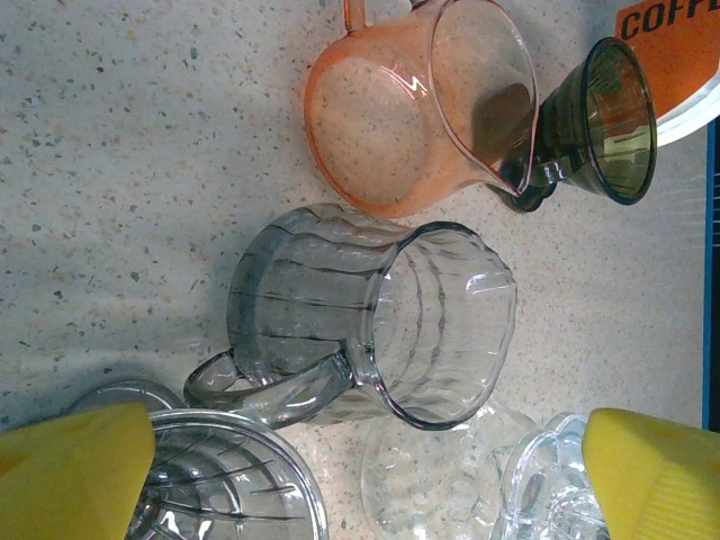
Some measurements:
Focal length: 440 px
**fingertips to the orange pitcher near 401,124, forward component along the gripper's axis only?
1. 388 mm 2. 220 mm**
2.

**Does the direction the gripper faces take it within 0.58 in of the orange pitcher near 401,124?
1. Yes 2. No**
2.

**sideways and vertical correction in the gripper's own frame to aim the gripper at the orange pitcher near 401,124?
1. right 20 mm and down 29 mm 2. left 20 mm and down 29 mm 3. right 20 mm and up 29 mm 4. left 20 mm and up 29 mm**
3.

